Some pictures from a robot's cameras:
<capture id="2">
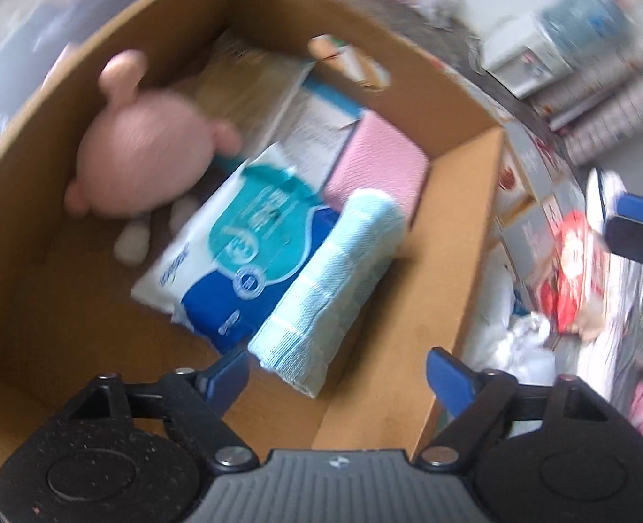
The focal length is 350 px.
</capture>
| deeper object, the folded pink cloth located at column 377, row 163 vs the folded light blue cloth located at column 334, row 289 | The folded pink cloth |
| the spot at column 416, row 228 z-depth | 28.6 cm |
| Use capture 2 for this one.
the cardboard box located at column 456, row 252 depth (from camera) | 22.7 cm |
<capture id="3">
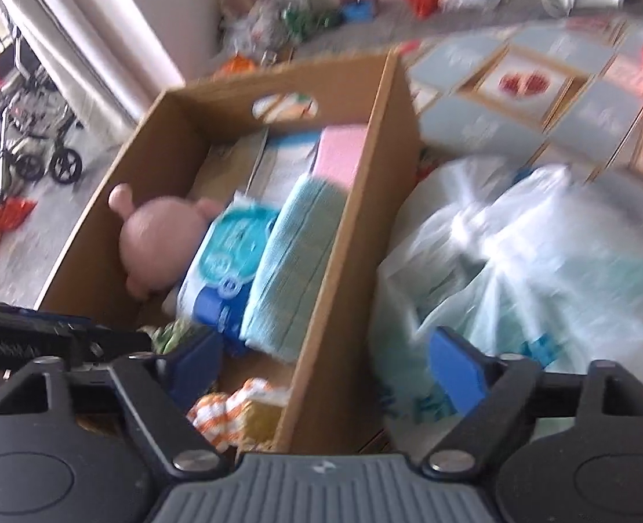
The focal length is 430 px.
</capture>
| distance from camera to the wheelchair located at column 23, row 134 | 147.9 cm |
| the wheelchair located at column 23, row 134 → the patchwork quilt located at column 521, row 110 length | 188.4 cm |
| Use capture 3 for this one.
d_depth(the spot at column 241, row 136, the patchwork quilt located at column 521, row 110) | 7.6 cm |
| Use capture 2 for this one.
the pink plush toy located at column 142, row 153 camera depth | 16.8 cm |
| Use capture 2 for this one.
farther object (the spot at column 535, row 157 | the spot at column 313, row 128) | The spot at column 535, row 157 |
